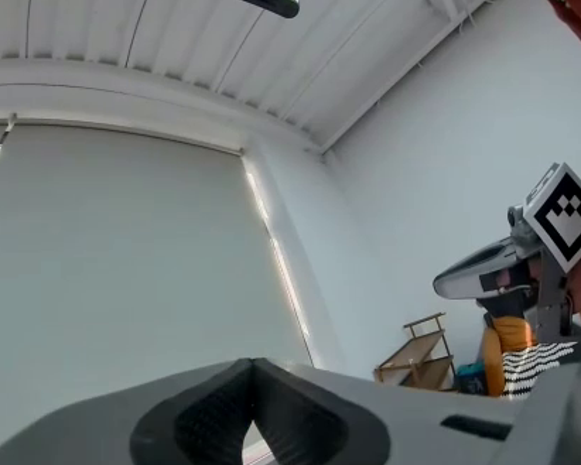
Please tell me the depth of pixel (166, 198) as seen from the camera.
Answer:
That's 1095 mm.
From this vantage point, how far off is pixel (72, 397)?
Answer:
About 348 mm.
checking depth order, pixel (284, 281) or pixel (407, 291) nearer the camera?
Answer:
Going with pixel (284, 281).
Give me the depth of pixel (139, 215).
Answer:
922 mm from the camera.
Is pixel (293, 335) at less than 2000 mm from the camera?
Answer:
yes
